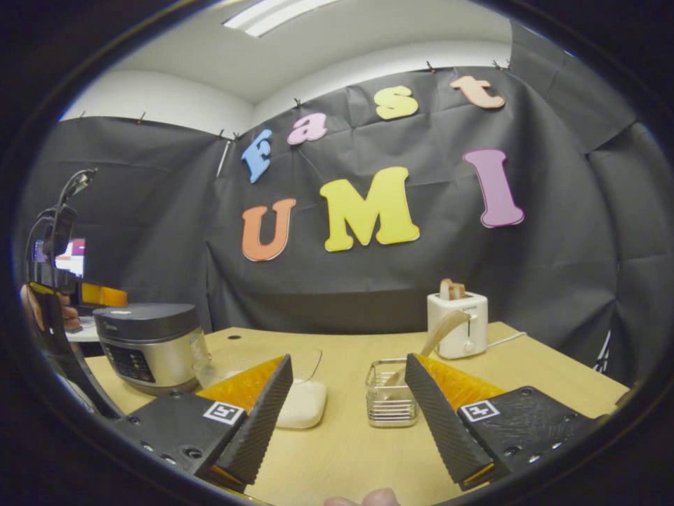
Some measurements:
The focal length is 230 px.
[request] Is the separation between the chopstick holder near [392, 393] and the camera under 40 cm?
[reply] yes
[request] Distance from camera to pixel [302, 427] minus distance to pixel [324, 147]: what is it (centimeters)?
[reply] -74.2 cm
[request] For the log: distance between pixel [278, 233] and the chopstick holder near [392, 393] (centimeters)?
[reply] 89.7 cm
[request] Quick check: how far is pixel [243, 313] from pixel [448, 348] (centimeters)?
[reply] 96.3 cm
